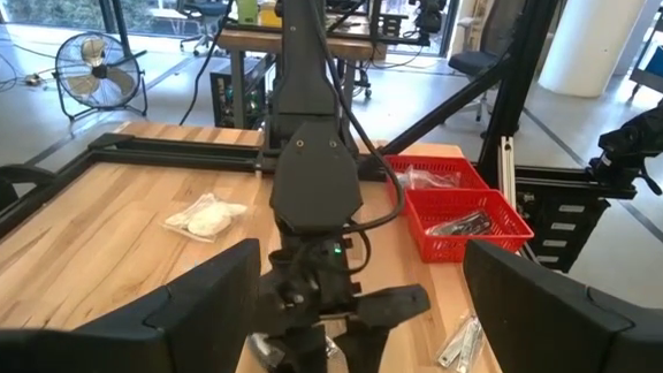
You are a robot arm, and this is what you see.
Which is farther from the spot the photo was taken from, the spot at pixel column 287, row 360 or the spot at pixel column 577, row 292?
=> The spot at pixel column 287, row 360
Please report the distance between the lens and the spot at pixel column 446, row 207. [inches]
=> 23.1 inches
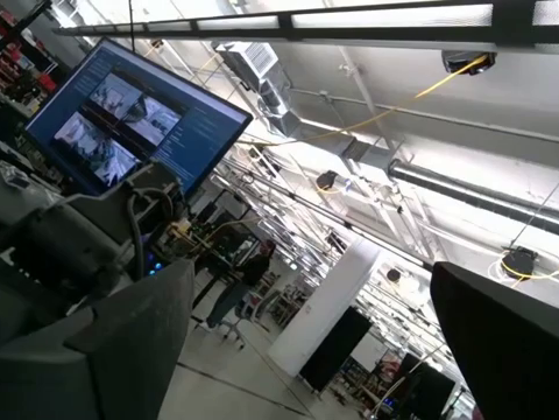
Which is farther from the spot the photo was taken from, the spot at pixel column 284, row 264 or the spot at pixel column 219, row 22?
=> The spot at pixel column 284, row 264
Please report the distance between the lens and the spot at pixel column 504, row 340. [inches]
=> 3.0 inches
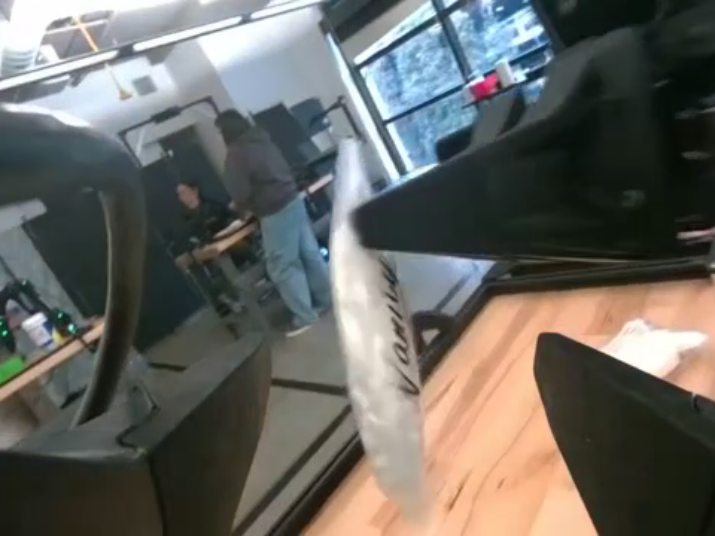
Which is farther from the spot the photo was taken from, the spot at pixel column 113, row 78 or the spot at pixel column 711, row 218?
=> The spot at pixel column 113, row 78
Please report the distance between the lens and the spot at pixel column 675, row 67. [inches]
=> 4.9 inches
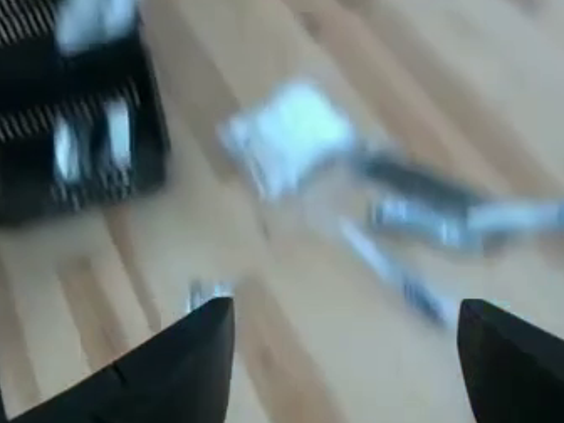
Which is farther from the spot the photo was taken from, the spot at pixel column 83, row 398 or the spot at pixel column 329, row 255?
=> The spot at pixel column 329, row 255
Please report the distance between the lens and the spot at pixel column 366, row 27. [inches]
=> 19.0 inches
